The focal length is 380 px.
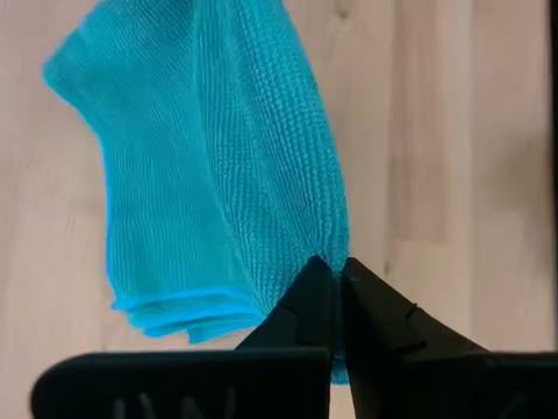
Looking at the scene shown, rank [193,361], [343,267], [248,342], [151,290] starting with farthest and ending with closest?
1. [151,290]
2. [343,267]
3. [248,342]
4. [193,361]

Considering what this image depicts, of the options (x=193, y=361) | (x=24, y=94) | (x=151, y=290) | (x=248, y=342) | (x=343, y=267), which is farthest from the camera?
(x=24, y=94)

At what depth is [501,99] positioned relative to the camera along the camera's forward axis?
20.9cm

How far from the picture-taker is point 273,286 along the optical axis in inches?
4.56

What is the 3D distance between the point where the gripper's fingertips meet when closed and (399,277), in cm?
9.9

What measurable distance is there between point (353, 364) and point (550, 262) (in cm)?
17.0

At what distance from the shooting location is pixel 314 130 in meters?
0.113

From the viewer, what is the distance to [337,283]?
88 millimetres

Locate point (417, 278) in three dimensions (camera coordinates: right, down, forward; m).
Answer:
(0.074, 0.037, 0.194)

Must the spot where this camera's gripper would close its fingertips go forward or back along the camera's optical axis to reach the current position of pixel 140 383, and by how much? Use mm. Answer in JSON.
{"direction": "back", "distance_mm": 72}

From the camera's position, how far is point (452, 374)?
0.041m

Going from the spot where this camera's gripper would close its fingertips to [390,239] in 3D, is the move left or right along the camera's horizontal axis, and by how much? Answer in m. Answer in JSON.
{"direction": "right", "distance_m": 0.042}

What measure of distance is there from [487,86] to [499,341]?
0.142m

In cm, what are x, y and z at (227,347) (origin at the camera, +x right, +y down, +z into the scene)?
(-2.6, 6.9, 18.9)

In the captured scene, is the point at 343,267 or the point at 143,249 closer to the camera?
the point at 343,267

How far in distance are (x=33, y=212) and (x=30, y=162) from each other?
0.027 m

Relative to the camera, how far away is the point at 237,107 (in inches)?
4.98

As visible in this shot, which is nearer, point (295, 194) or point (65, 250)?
point (295, 194)

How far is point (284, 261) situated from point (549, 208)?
173 mm

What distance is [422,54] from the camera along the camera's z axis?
0.213 metres

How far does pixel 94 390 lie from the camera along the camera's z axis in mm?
37

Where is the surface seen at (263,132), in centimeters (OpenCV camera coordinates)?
(-0.5, -2.4, 11.7)

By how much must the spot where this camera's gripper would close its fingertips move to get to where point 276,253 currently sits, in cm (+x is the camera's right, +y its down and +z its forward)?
(-1.8, -0.7, 0.8)

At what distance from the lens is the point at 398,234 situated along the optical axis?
7.77 inches

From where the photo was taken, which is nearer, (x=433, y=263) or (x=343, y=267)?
(x=343, y=267)

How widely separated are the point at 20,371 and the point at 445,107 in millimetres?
260

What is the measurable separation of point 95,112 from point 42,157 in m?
0.038
